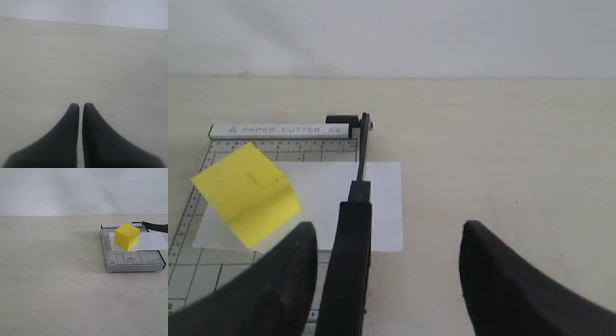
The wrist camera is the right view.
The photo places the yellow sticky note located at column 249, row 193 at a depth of 303 mm.
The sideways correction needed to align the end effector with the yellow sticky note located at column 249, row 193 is 121 mm left.
